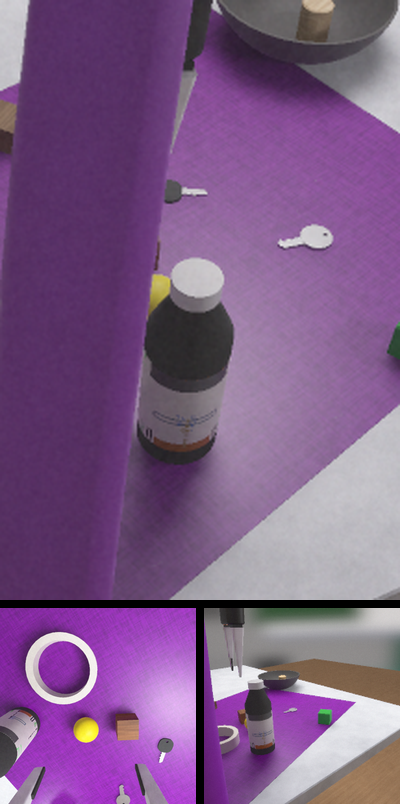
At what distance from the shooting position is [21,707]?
297 mm

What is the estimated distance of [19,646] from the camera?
0.277 meters

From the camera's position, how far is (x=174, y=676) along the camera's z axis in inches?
11.30

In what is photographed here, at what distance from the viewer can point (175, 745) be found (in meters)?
0.318

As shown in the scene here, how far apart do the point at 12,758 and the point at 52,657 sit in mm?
146

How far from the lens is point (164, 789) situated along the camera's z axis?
0.341 meters

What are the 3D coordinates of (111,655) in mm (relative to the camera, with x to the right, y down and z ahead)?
(20, -73, 279)

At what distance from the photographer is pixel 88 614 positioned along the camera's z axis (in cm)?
26.5

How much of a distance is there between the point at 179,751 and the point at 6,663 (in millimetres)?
304

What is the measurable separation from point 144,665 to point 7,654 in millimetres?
197

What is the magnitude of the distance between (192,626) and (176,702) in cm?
11.2

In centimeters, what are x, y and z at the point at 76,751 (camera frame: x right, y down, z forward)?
(-3.5, 7.5, 32.1)

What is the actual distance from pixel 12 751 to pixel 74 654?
0.152m

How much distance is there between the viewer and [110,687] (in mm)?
292

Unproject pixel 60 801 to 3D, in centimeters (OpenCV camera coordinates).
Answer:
(-6.6, 17.1, 34.8)

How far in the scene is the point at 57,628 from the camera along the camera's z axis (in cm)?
27.0

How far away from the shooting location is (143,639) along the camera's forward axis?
0.896 ft
